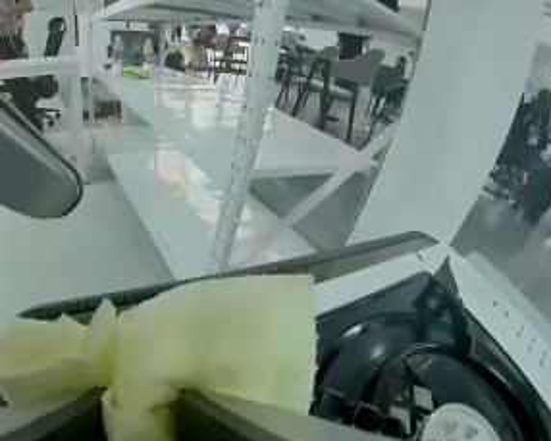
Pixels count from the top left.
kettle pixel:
can't see any kettle
depth to the surface at <93, 193>:
4.9ft
